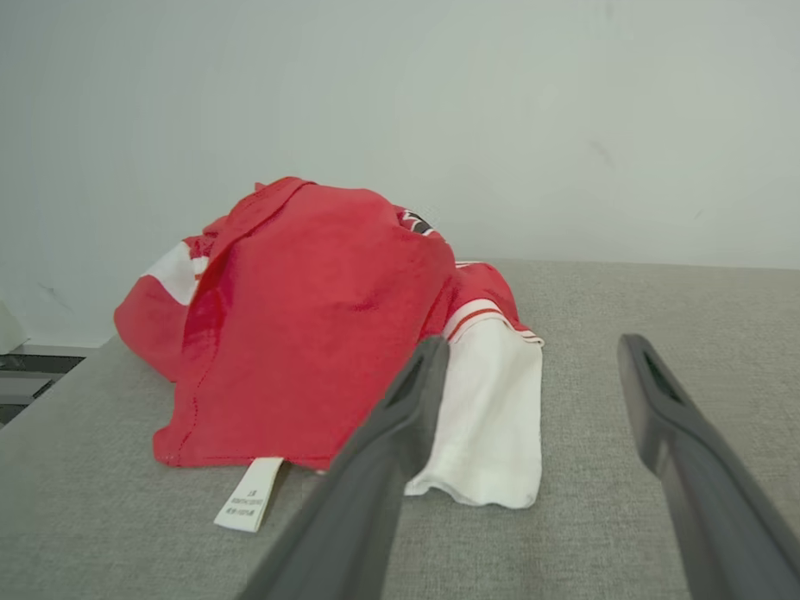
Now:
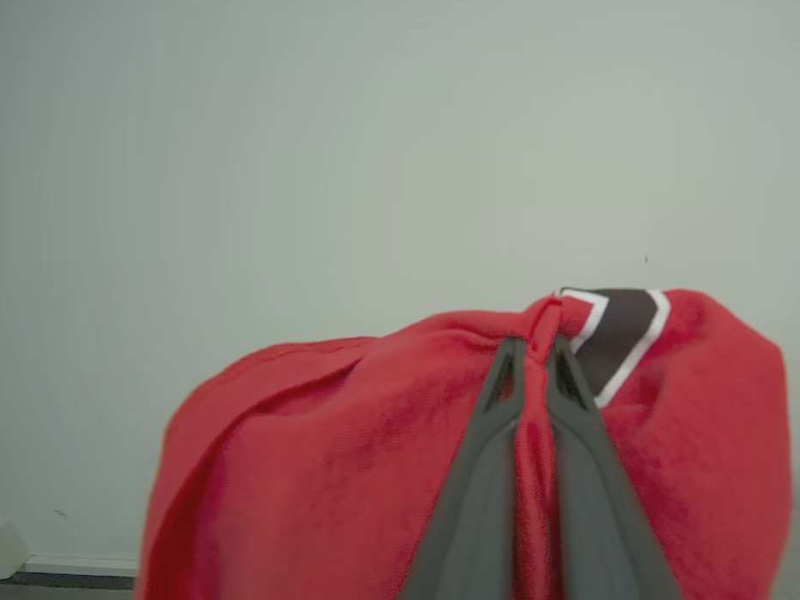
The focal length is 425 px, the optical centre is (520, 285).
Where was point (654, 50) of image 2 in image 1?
out of view
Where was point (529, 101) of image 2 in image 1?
out of view
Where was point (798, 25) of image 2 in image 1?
out of view
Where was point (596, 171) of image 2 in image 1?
out of view
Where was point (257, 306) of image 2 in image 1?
[203, 63]
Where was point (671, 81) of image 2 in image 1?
out of view
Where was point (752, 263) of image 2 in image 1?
[679, 12]
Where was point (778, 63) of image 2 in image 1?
out of view
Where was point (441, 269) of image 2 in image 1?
[377, 16]
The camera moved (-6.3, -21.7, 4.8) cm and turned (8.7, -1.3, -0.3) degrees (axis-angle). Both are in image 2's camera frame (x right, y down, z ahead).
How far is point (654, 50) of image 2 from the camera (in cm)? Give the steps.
In image 1: out of view, so can't triangulate
Depth by eye ≈ 39.3 cm
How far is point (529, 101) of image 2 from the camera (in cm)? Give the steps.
In image 1: out of view, so can't triangulate
Depth by eye ≈ 41.3 cm
